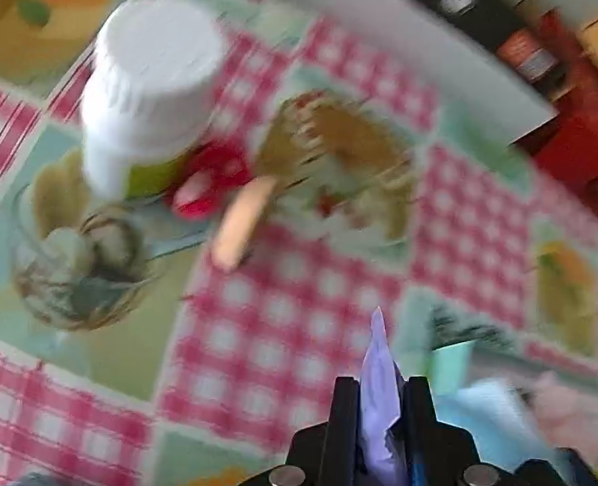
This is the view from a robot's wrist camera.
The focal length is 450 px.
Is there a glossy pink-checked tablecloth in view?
Yes
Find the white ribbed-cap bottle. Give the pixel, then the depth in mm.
150,94, 146 millimeters
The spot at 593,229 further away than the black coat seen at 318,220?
Not visible
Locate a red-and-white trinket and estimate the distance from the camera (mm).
204,185, 240 millimeters
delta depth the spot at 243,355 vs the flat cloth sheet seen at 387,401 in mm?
About 125 millimeters
